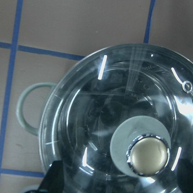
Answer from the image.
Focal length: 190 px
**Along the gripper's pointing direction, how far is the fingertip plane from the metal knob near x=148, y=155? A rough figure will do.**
1 in

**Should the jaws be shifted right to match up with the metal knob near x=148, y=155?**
Yes

